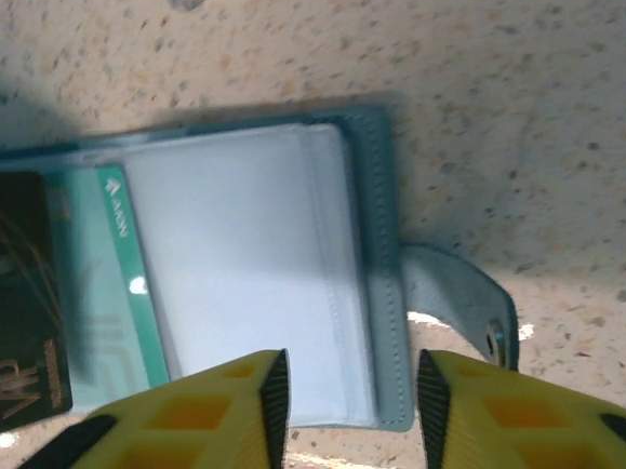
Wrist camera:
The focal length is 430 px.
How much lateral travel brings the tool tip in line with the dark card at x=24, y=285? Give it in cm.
left: 10.3
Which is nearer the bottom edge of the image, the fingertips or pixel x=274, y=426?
Pixel x=274, y=426.
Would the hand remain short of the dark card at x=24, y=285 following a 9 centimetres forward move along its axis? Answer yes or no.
No.
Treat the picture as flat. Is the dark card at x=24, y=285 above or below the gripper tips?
Above.
